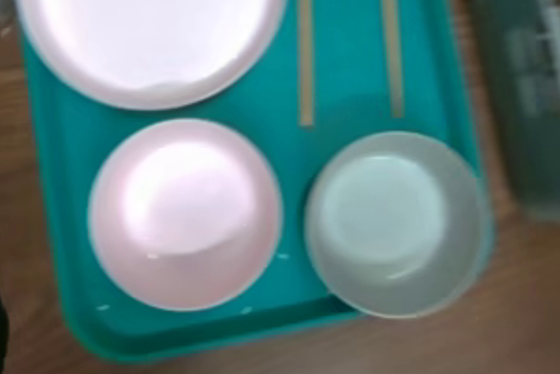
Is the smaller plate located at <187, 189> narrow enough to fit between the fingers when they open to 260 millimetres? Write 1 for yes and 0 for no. 1
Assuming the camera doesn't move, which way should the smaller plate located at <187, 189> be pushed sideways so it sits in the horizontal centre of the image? right
